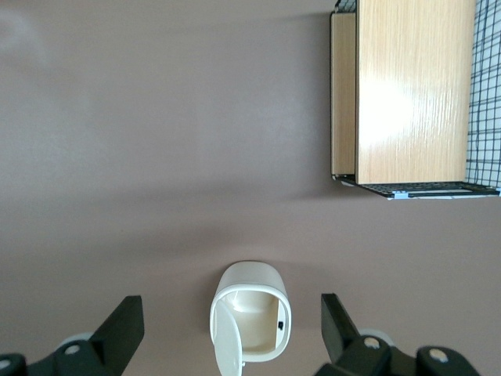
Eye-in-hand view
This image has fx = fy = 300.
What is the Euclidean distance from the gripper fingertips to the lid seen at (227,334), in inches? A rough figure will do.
15 in
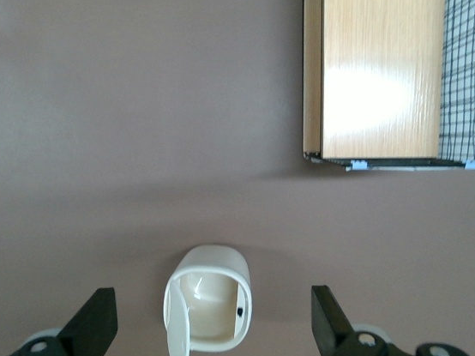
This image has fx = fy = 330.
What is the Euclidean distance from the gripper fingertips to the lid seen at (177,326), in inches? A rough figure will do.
15 in
